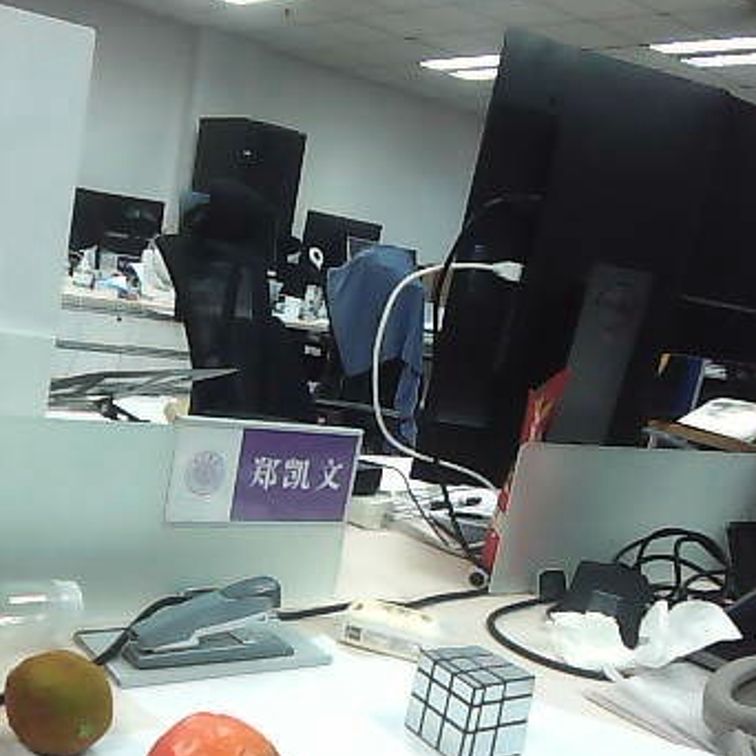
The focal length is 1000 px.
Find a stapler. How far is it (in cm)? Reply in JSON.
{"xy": [219, 624], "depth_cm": 74.6}
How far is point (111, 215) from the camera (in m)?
5.818
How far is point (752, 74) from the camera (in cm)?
598.6
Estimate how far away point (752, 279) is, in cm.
128.2
